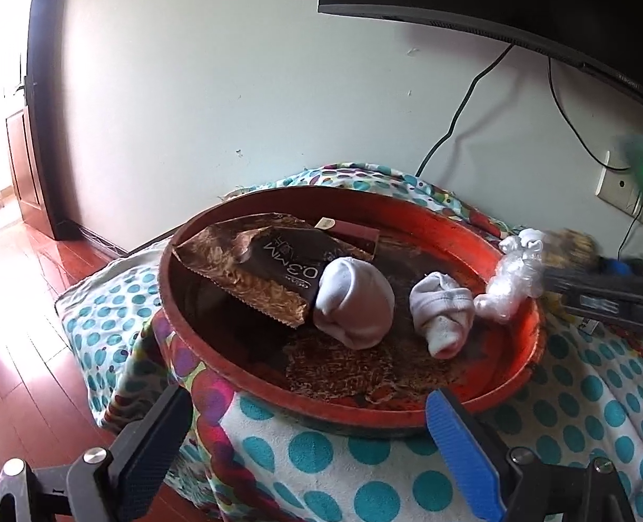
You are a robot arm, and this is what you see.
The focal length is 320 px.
What is the distance between the camera and the spot at pixel x=540, y=312 in cm? Round it. Leave out the unit. -> 22
Hey, which is nearer the camera, the spot at pixel x=517, y=123 or the spot at pixel x=464, y=240? -> spot at pixel x=464, y=240
From the camera, how far is the spot at pixel x=246, y=22 in cm? Round it. Leave out the unit. -> 58
